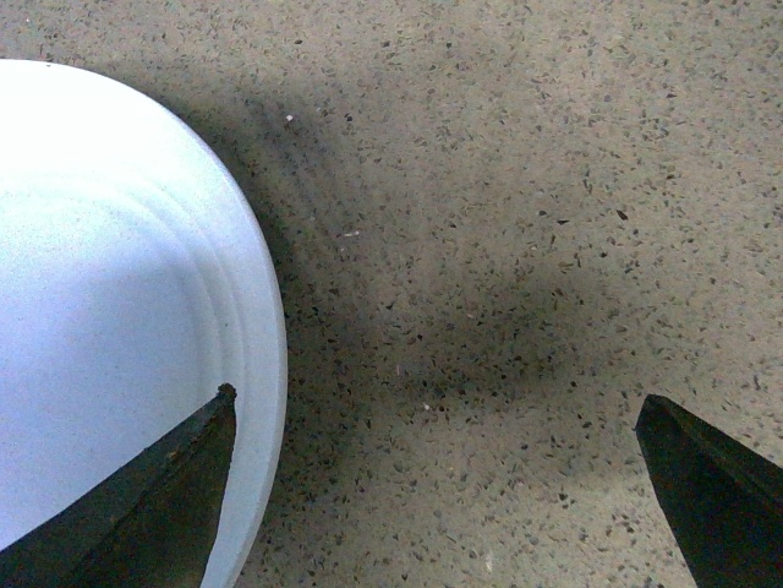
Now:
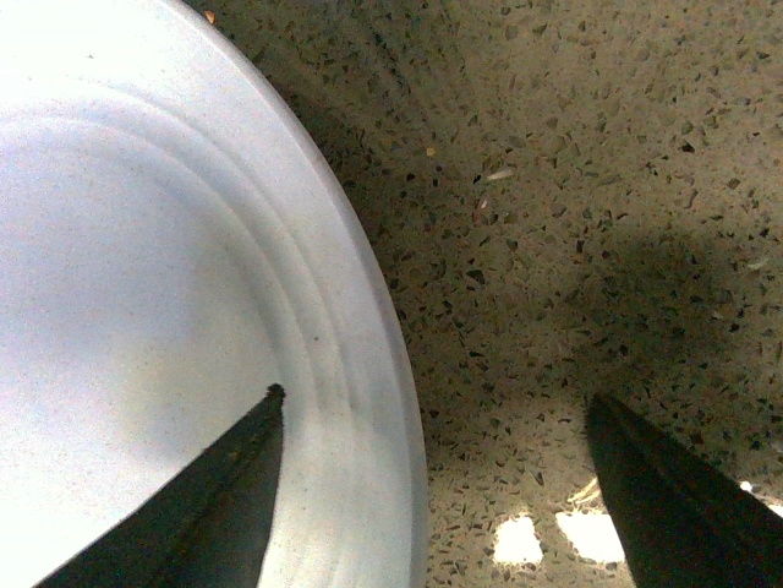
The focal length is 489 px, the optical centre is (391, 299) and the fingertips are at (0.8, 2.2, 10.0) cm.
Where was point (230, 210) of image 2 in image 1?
[178, 241]
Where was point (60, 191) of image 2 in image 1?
[53, 224]
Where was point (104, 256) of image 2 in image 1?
[76, 268]
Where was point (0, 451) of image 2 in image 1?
out of view
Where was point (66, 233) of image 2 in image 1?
[50, 251]
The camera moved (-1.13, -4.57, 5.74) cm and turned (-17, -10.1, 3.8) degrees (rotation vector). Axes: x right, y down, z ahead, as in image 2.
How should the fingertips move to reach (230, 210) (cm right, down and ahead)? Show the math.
Same point in image 1: (178, 241)
Lens distortion: small
With the camera's turn undone = (178, 241) rotated by (17, 10.1, -3.8) degrees = (254, 104)
Shift in y = 104 - 210 = -106 px
Pixels from centre = 104 - 299 = -195 px
Depth = (focal length · move down - pixels from centre · move ahead) / shift = (489 · (-4.57) - (-195) · 5.74) / (-106) = (-2234.73 - (-1119.3)) / (-106) = -1115.43 / (-106) = 10.5 cm
Right of the camera = (x - centre x) · depth / focal length = (230 - 391) · 10.5 / 489 = -3.5 cm
Down from the camera = (y - centre y) · depth / focal length = (210 - 299) · 10.5 / 489 = -1.9 cm
From the fingertips = (right, down, depth) - fingertips = (-3.5, -1.9, 10.5) - (0.8, 2.2, 10.0) = (-4.3, -4.1, 0.5) cm
Between the fingers? no
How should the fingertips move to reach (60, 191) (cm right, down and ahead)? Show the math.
Same point in image 1: (53, 224)
Lens distortion: small
With the camera's turn undone = (53, 224) rotated by (17, 10.1, -3.8) degrees = (138, 100)
Shift in y = 100 - 191 = -91 px
Pixels from centre = 100 - 299 = -199 px
Depth = (focal length · move down - pixels from centre · move ahead) / shift = (489 · (-4.57) - (-199) · 5.74) / (-91) = (-2234.73 - (-1142.26)) / (-91) = -1092.47 / (-91) = 12.0 cm
Right of the camera = (x - centre x) · depth / focal length = (60 - 391) · 12.0 / 489 = -8.1 cm
Down from the camera = (y - centre y) · depth / focal length = (191 - 299) · 12.0 / 489 = -2.7 cm
From the fingertips = (right, down, depth) - fingertips = (-8.1, -2.7, 12.0) - (0.8, 2.2, 10.0) = (-8.9, -4.9, 2.0) cm
Between the fingers? no
